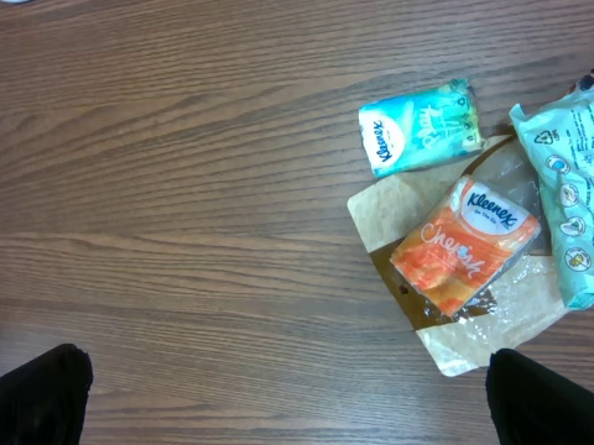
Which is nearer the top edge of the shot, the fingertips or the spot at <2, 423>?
the fingertips
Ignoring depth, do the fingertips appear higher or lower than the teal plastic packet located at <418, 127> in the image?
lower
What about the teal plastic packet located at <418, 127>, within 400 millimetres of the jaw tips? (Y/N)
Y
